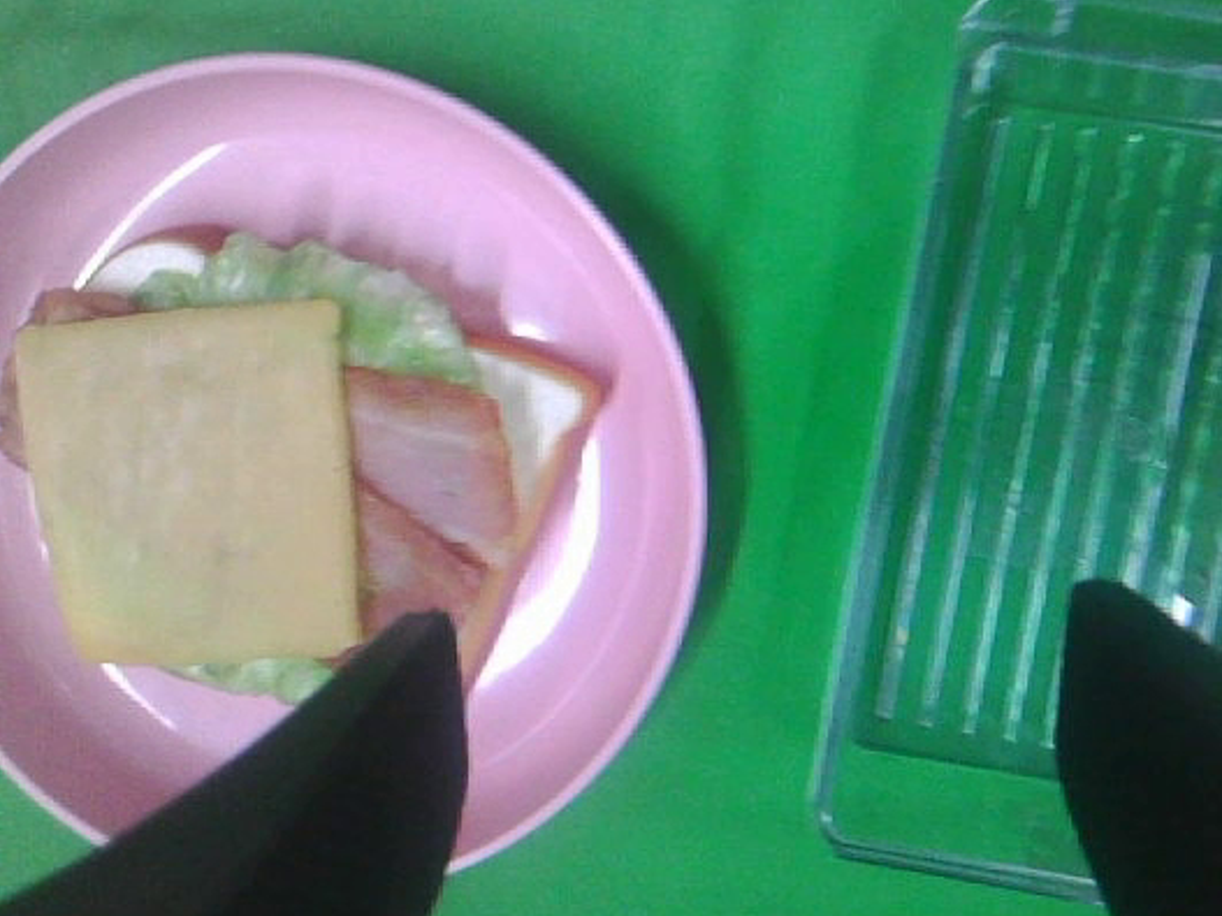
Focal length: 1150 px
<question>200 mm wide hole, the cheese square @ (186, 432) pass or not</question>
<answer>Yep.</answer>
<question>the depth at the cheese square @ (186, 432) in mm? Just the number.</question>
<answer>287</answer>
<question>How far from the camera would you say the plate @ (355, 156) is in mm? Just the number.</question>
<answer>298</answer>
